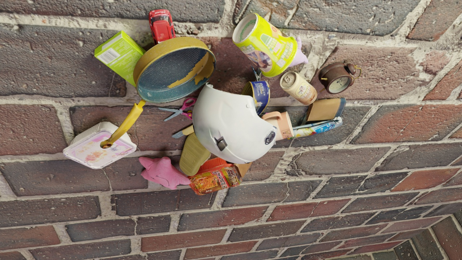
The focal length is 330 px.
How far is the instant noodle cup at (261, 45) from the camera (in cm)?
76.1
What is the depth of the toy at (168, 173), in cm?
115.4
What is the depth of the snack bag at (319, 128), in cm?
111.6
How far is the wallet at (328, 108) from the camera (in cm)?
107.8
